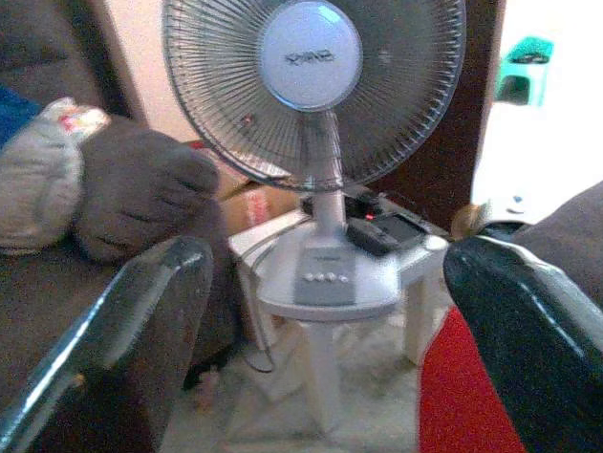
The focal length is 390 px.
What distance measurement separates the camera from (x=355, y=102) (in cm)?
48.5

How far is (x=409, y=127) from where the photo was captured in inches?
19.20

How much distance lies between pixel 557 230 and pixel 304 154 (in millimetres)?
307

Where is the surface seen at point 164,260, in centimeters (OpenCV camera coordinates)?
(-2.8, 0.7, 7.9)

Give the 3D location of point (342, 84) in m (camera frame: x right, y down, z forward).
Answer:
(0.043, -0.150, 0.406)

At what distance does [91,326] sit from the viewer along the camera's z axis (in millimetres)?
61

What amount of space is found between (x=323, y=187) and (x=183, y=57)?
0.240 metres

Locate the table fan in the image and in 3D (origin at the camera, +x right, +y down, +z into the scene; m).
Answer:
(315, 122), at (0.018, -0.131, 0.486)

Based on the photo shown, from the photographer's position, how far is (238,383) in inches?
37.17

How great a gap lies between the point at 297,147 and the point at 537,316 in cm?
45.9

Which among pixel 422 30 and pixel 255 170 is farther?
pixel 255 170

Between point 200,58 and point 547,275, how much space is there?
47.6 cm

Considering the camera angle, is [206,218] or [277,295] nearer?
[277,295]

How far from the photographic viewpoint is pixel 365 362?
3.122ft

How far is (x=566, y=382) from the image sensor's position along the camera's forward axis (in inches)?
2.42

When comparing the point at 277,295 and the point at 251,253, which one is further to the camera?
the point at 251,253

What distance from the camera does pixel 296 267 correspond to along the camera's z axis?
682 mm

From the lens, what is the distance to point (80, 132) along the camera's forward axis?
908mm
